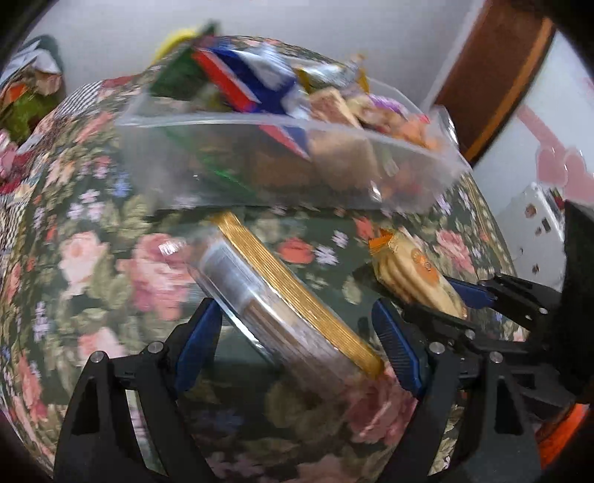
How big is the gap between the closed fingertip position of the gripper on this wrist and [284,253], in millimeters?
32

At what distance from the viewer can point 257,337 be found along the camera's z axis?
10.7 centimetres

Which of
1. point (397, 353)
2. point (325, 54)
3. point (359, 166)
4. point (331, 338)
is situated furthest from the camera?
point (325, 54)

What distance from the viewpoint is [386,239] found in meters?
0.14

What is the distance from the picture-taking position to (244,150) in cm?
11.0

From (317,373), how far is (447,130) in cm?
22.0

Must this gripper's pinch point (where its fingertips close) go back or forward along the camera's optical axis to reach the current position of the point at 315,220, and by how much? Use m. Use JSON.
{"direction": "forward", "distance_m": 0.035}

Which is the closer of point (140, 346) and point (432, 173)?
point (140, 346)

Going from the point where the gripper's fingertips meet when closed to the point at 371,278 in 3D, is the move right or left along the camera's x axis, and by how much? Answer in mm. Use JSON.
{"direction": "right", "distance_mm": 52}

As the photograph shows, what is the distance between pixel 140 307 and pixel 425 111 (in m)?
2.47

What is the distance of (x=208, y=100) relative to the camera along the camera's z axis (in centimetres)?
13.6

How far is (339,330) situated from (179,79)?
167mm

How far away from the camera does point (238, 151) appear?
0.11m

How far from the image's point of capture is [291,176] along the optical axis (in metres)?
0.14

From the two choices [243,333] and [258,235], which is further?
[258,235]

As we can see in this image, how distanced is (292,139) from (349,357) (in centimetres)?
11.4

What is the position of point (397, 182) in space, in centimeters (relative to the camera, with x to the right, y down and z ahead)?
(7.4, -4.3, 15.5)

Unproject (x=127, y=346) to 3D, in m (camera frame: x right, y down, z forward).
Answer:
(-0.094, 0.058, 0.090)

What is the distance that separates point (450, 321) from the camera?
0.11 m

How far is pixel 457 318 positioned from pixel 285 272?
0.350 feet

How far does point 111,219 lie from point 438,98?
2.40 m

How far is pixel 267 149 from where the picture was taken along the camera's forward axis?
0.11m

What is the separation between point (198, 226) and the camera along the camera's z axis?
0.461ft

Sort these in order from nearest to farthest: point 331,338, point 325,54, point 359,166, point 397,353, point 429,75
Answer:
1. point 397,353
2. point 331,338
3. point 359,166
4. point 325,54
5. point 429,75

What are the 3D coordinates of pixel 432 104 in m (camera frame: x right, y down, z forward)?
(1.285, -1.297, 1.610)

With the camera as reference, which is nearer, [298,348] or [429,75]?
[298,348]

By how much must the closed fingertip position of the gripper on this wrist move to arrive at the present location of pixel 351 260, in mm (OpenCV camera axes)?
(38, -21, 28)
